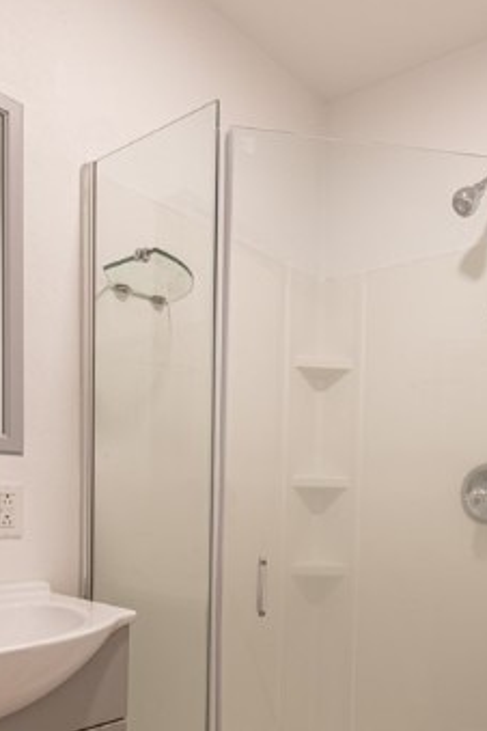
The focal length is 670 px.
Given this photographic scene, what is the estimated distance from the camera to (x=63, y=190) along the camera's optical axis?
1725 mm

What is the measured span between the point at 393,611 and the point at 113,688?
90cm

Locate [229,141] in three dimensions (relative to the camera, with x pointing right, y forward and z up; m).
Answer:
(-0.01, 1.48, 0.41)

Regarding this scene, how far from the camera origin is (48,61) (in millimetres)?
1745

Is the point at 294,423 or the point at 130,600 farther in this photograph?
the point at 294,423

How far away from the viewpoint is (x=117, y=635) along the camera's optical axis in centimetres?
125

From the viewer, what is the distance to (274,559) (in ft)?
5.96

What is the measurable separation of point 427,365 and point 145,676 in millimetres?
1097

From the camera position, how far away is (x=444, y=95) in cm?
219

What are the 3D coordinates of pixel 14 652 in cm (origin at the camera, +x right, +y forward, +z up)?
(-34, 97, -43)

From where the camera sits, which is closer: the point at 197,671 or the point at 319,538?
the point at 197,671

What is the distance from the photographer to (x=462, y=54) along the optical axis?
85.6 inches

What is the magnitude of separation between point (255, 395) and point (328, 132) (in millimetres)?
1146

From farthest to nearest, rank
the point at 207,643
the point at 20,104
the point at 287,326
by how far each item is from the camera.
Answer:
the point at 287,326, the point at 20,104, the point at 207,643

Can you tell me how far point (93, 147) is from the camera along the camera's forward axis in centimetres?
180

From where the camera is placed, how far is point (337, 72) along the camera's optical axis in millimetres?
2365

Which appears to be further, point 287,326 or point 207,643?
point 287,326

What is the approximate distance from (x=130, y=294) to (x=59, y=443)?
0.38m

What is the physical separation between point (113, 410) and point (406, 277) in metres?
0.89

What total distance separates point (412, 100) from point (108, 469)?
149cm

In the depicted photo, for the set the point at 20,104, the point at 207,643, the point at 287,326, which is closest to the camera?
the point at 207,643

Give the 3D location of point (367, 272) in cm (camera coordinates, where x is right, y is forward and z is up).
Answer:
(37, 203, 24)

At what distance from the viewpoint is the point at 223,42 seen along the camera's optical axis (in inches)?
85.3
